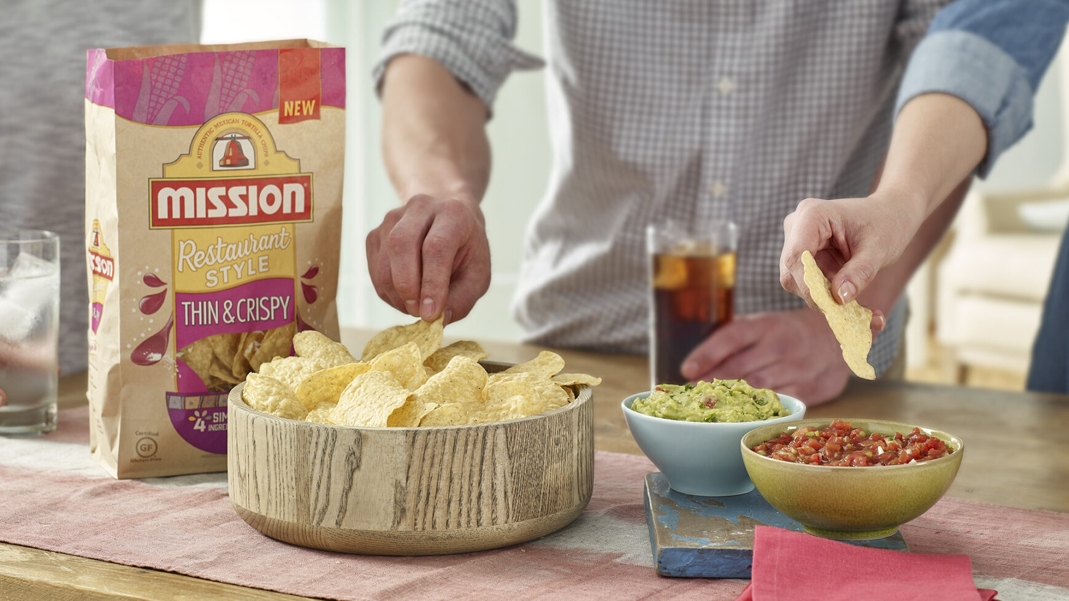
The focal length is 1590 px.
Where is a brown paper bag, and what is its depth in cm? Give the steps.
Position in the image: (205, 235)
Edge pixels: (153, 473), (246, 46)
Apparent size = √((246 - 153)² + (473 - 46)²) = 437 px
Physical size ≈ 34.9 cm
Depth = focal length × physical size / apparent size = 1590 × 34.9 / 437 = 127.0 cm
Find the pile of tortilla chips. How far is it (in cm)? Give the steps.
Position in the image: (405, 383)
Edge pixels: (245, 380), (597, 383)
Apparent size = √((597 - 245)² + (383 - 380)²) = 352 px
Physical size ≈ 25.8 cm
Depth = focal length × physical size / apparent size = 1590 × 25.8 / 352 = 116.5 cm
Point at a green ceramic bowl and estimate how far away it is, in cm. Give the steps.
Position in the image: (850, 485)
Edge pixels: (749, 476), (948, 487)
Apparent size = √((948 - 749)² + (487 - 476)²) = 199 px
Physical size ≈ 13.2 cm
Depth = focal length × physical size / apparent size = 1590 × 13.2 / 199 = 105.5 cm
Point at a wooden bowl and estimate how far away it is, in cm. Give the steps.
Position in the image: (413, 480)
Edge pixels: (230, 483), (592, 477)
Apparent size = √((592 - 230)² + (483 - 477)²) = 362 px
Physical size ≈ 24.7 cm
Depth = focal length × physical size / apparent size = 1590 × 24.7 / 362 = 108.5 cm
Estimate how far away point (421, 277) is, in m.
1.320
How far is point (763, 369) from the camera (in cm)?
164.8
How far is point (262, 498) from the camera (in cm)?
110.5
